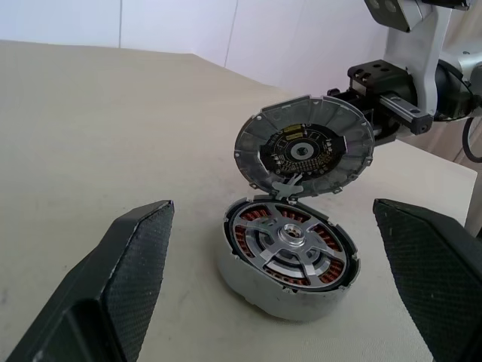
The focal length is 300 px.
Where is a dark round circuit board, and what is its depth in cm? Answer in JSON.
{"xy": [310, 150], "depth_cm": 18.2}
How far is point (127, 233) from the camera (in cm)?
7.1
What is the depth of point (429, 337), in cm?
7.2
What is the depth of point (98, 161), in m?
0.272
